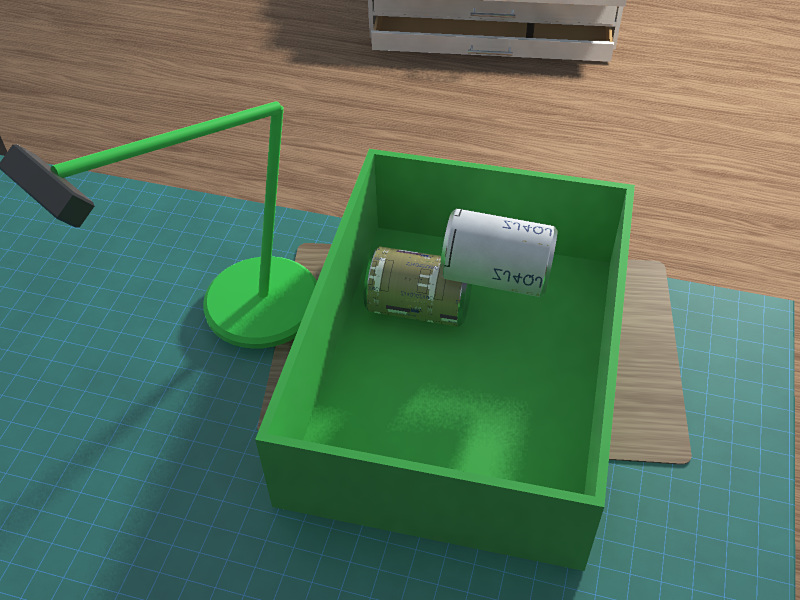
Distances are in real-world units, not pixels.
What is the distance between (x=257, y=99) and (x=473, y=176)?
6.052ft

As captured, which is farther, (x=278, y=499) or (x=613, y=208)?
(x=613, y=208)

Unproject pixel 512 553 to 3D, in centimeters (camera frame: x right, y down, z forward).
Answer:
(10.4, 23.3, 84.3)

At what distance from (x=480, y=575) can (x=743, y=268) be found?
65.05 inches

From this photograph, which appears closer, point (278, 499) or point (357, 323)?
point (278, 499)

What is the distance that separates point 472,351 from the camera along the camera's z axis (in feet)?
3.29

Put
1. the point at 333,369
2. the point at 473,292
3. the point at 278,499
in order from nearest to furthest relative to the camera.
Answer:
the point at 278,499 < the point at 333,369 < the point at 473,292

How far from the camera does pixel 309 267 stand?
43.04 inches

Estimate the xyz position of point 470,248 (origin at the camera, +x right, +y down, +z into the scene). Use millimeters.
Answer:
(70, -51, 915)

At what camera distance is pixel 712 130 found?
2.61m

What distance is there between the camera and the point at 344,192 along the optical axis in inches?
97.16

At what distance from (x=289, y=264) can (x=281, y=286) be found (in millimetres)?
35

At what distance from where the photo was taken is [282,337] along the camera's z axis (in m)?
1.00

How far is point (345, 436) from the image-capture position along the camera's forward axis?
3.061 feet

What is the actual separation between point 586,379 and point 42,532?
0.57 m

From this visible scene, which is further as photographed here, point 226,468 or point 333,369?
point 333,369

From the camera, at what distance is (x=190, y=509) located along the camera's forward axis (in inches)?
34.94

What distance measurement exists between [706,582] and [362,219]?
51.6 centimetres

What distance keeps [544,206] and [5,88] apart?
90.44 inches

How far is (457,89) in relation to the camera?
276.2 cm

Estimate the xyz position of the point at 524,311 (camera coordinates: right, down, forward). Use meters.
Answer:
(0.141, 0.013, 1.038)

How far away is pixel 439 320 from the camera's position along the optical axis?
99.6 cm

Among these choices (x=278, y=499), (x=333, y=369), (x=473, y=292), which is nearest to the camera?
(x=278, y=499)
